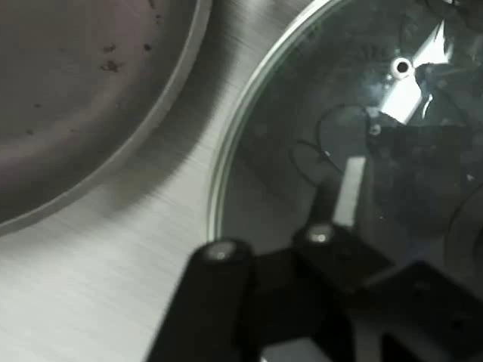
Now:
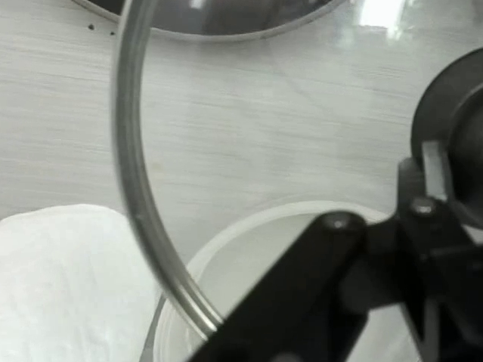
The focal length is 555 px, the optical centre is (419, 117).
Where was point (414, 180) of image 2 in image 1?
on the gripper
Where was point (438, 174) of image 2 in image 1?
on the gripper
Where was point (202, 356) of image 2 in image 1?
on the gripper
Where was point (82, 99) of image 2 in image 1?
out of view
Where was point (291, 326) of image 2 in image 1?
on the gripper
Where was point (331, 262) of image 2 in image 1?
on the gripper
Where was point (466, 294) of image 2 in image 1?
on the gripper
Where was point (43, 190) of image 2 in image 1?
out of view
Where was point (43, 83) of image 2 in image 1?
out of view
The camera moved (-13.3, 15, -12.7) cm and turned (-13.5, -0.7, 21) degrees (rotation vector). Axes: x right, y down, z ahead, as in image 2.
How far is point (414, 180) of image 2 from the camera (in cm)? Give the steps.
Match in image 1: it moves with the camera, so can't triangulate
Depth ≈ 14.9 cm
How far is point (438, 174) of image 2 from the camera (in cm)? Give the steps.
Match in image 1: it moves with the camera, so can't triangulate
Depth ≈ 14.3 cm
